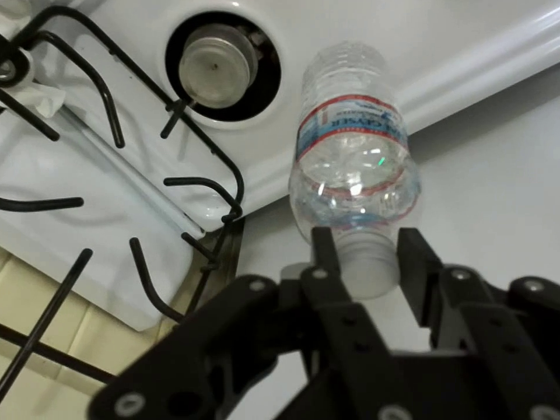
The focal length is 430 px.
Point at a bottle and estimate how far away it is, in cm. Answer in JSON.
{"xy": [353, 187], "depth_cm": 18.8}
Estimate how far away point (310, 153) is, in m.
0.20
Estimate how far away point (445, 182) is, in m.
0.40
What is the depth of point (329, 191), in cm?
19.0
